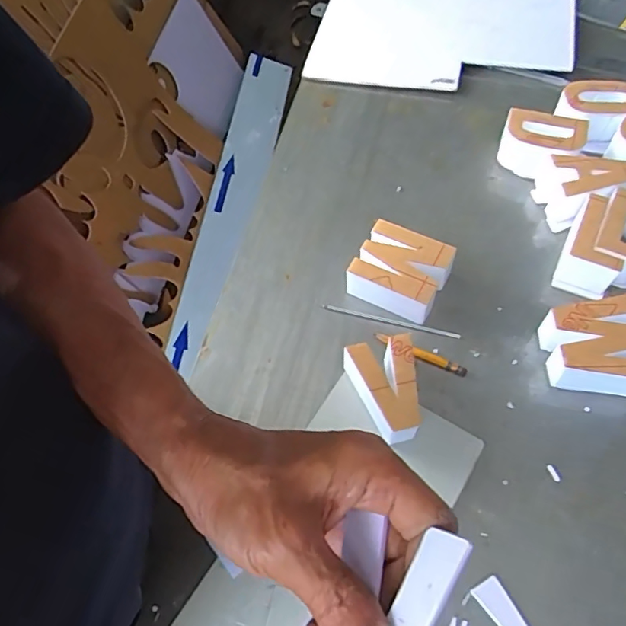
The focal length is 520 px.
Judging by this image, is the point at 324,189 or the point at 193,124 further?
the point at 193,124

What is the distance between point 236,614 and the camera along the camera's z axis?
398mm

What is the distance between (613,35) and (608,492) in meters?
0.608

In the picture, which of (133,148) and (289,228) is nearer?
(289,228)

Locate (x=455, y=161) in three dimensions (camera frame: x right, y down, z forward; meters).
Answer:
(0.163, -0.174, 0.602)

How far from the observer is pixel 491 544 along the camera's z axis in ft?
1.371

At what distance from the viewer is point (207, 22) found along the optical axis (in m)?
1.601

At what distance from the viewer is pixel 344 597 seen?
0.669 feet

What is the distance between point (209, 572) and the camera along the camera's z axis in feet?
1.360

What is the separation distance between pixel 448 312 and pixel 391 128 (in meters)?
0.255

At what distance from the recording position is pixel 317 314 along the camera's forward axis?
527mm

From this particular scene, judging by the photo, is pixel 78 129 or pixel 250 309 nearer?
pixel 78 129

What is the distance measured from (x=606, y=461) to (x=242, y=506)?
0.367 meters

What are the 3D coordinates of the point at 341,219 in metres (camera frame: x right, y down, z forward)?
(0.031, -0.103, 0.577)

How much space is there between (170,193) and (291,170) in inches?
36.96

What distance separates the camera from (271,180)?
60.5 cm

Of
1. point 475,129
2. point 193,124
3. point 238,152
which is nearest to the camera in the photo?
point 475,129

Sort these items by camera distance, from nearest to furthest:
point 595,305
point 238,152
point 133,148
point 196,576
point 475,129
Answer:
point 196,576 → point 595,305 → point 475,129 → point 133,148 → point 238,152

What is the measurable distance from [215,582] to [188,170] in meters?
1.306

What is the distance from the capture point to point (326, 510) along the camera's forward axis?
0.726 feet

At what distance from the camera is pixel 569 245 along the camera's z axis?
0.503m

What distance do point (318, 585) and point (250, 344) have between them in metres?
0.325

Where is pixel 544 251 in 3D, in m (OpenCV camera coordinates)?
(0.244, -0.065, 0.552)
